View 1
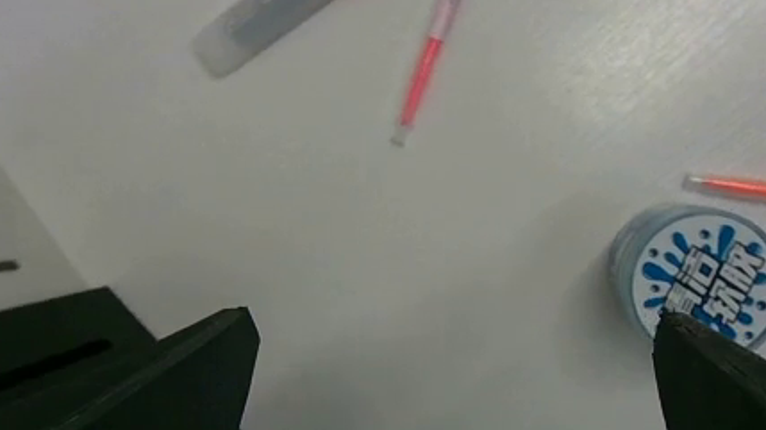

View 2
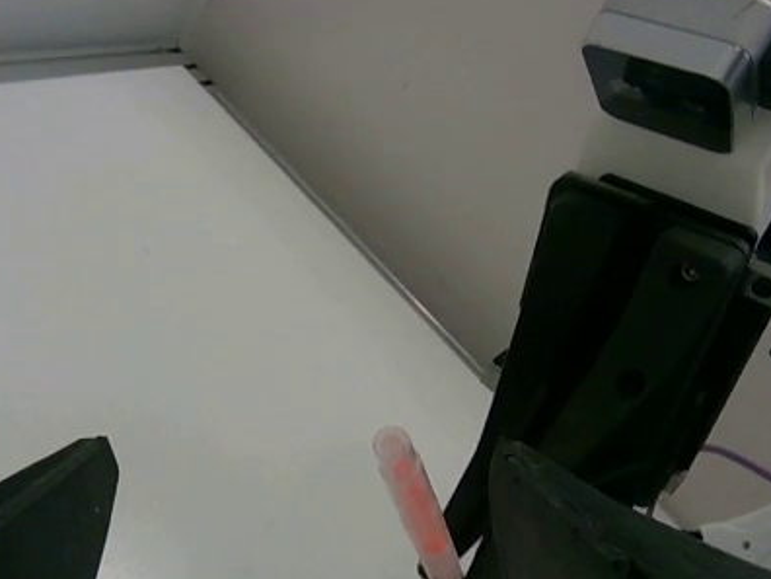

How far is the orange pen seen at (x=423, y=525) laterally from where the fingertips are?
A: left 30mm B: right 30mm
B
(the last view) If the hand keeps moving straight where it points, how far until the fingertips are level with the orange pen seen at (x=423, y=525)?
8mm
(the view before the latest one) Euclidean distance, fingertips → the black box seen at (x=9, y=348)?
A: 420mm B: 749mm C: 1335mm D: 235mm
D
